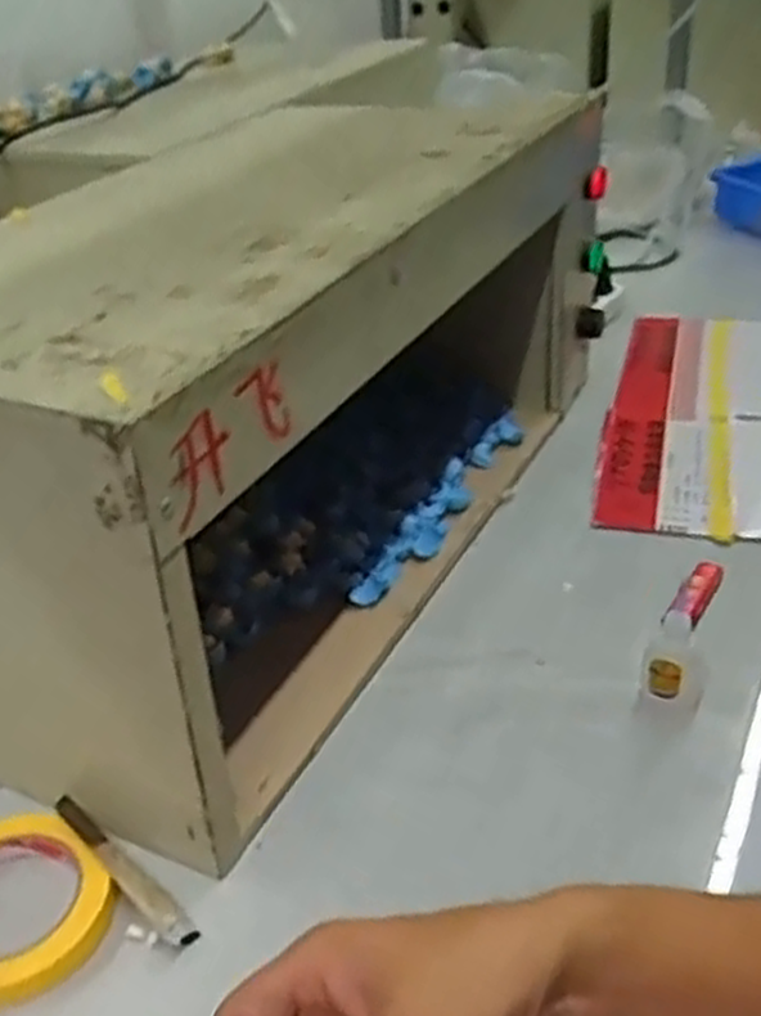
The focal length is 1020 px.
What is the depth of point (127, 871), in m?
0.551
